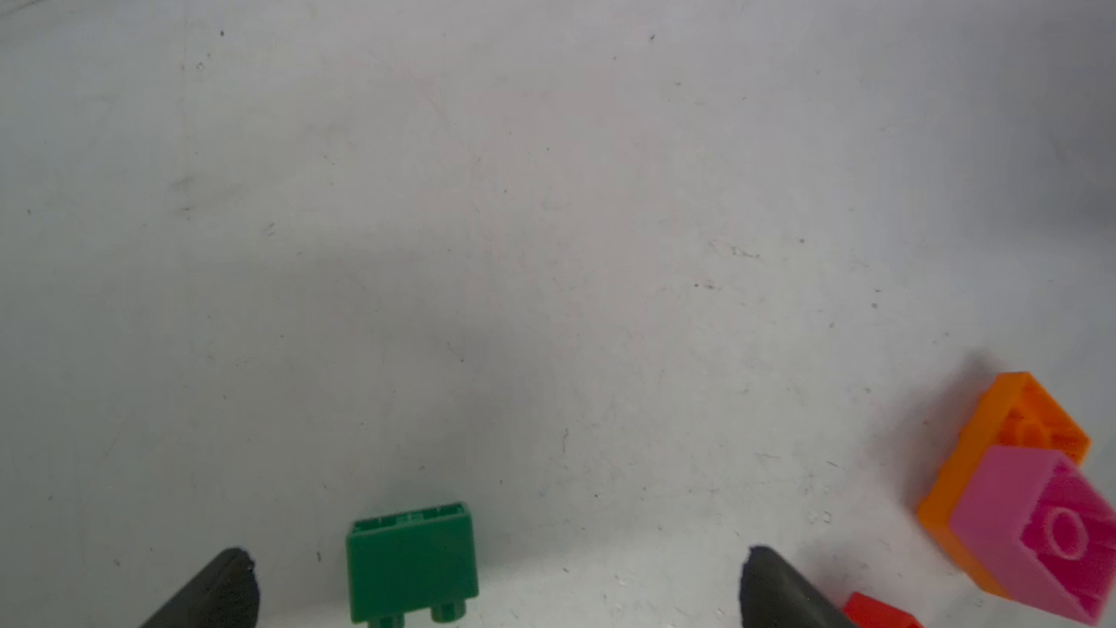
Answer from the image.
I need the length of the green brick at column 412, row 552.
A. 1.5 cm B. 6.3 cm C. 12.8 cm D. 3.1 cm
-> D
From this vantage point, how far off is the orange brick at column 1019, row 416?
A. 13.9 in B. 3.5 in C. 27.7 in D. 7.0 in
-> D
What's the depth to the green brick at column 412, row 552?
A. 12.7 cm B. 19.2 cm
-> A
